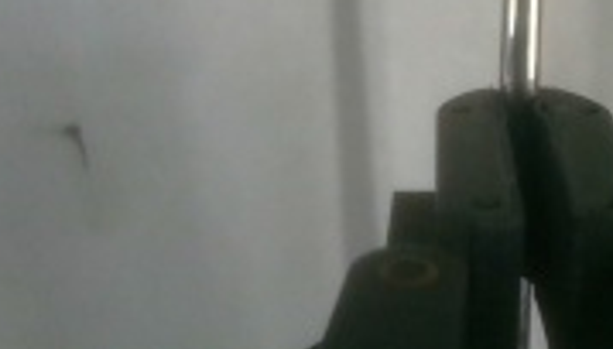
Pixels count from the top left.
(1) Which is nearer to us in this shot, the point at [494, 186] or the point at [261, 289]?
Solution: the point at [494, 186]
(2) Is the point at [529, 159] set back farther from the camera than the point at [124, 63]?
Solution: no
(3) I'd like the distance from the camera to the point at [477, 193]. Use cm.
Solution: 7.6 centimetres
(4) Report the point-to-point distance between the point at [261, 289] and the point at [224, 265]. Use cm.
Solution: 1.0 centimetres
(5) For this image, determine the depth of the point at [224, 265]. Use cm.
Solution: 16.9 centimetres
